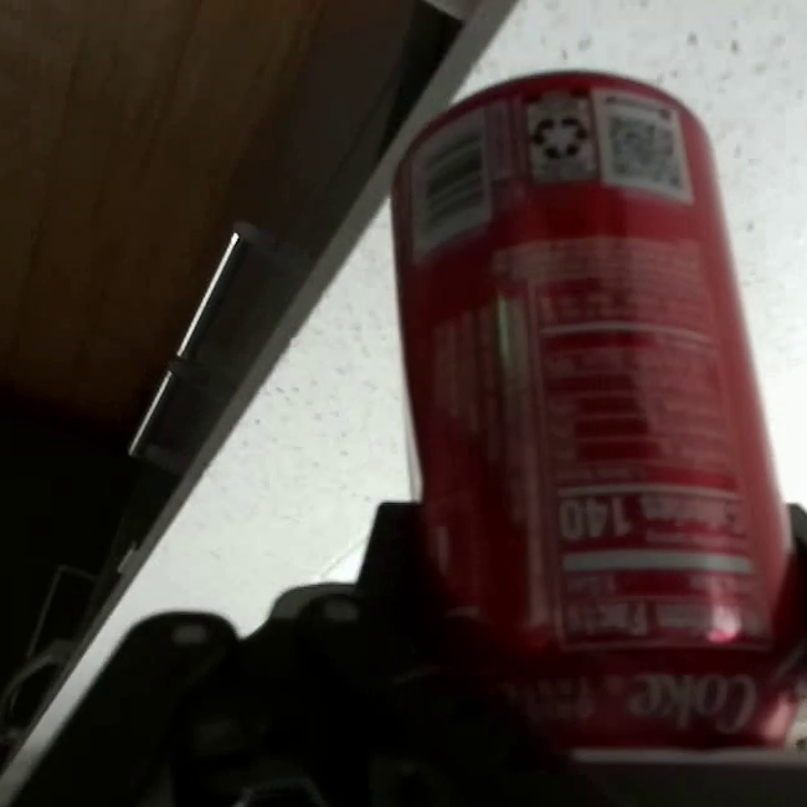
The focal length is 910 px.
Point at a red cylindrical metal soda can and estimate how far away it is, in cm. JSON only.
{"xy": [599, 488], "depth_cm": 12.8}
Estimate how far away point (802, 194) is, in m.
0.28
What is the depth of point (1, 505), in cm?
194.8
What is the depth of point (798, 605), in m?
0.13
